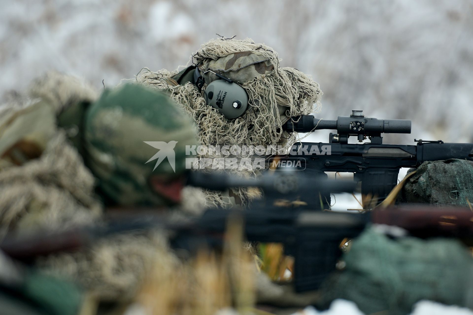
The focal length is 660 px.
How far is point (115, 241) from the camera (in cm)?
111.3
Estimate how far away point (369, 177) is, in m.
1.990
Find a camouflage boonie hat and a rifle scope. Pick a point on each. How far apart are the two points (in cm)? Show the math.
Camouflage boonie hat: at (258, 69), depth ≈ 168.0 cm
Rifle scope: at (348, 126), depth ≈ 190.2 cm
Gap across the image ≈ 30.2 cm
Depth gap = 190.2 − 168.0 = 22.2 cm
Distance = √(gap across the image² + depth gap²) = √(30.2² + 22.2²) = 37.5 cm
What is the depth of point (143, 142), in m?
1.120
